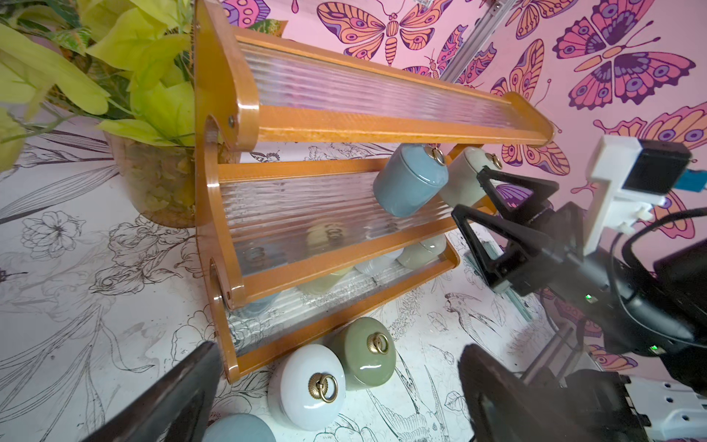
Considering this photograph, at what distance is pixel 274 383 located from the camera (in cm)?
27.6

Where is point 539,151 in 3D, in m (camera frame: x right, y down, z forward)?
(0.510, -0.156, 0.637)

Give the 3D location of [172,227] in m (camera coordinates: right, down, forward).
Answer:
(-0.251, 0.014, 0.368)

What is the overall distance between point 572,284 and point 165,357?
0.435 metres

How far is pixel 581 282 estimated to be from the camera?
226 mm

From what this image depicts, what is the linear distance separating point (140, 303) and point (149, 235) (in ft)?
0.299

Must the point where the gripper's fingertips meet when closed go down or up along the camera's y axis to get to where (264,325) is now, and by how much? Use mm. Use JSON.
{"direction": "down", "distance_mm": 93}

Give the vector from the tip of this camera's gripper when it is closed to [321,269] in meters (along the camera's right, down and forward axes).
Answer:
(-0.021, 0.000, 0.156)

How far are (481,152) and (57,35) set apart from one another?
18.97 inches

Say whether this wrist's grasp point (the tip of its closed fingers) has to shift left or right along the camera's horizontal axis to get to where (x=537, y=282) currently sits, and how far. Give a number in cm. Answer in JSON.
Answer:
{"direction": "right", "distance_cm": 17.6}

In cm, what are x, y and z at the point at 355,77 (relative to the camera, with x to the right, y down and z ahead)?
(1.1, -11.1, 21.1)

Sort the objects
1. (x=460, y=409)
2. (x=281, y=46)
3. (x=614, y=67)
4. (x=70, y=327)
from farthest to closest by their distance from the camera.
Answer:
1. (x=614, y=67)
2. (x=460, y=409)
3. (x=70, y=327)
4. (x=281, y=46)

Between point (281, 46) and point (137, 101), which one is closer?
point (281, 46)

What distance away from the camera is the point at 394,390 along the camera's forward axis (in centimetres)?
37.4

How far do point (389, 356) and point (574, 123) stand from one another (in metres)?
0.660

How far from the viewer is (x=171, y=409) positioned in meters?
0.066

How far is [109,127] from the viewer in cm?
21.3

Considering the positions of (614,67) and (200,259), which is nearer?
(200,259)

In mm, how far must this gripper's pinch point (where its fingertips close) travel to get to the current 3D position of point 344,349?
241

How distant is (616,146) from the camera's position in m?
0.190

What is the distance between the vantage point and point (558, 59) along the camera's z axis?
578 millimetres

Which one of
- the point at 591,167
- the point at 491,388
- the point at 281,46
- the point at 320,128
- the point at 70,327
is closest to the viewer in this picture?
the point at 491,388

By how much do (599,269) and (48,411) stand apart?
0.523 metres

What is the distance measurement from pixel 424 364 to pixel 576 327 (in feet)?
1.695

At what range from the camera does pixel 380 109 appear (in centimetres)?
20.0

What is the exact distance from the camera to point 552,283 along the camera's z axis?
0.241m
